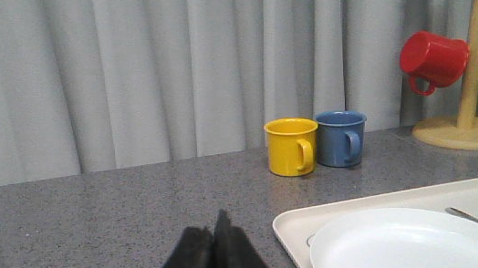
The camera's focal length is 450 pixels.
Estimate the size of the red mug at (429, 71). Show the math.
Actual span ≈ 10.2 cm
Edge pixels: (424, 94), (439, 35)
Span in pixels = sqrt((439 - 424)^2 + (94 - 35)^2) = 61 px
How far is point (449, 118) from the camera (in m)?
0.815
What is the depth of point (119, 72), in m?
0.691
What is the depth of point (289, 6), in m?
0.720
